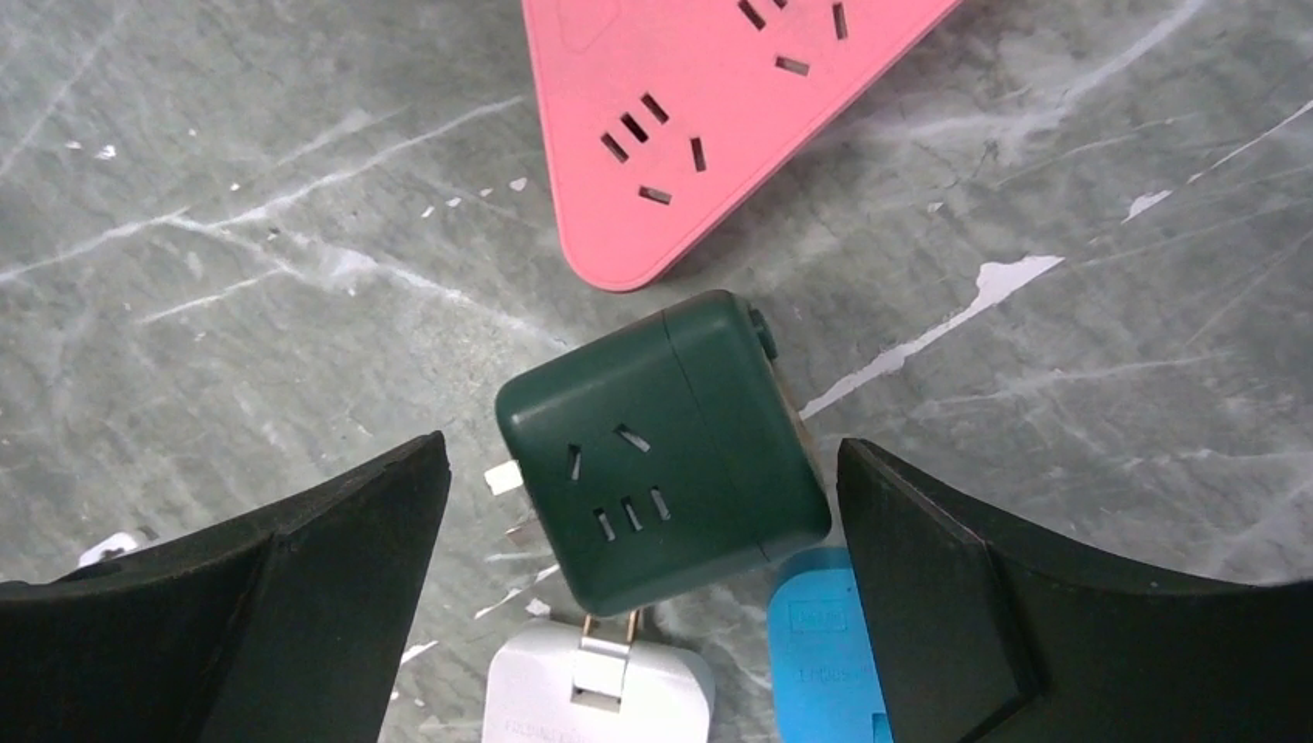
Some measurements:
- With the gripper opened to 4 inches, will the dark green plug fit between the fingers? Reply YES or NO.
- YES
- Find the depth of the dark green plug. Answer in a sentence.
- Its depth is about 5.3 inches.
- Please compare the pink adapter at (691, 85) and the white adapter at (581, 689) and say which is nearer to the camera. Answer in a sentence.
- That's the pink adapter.
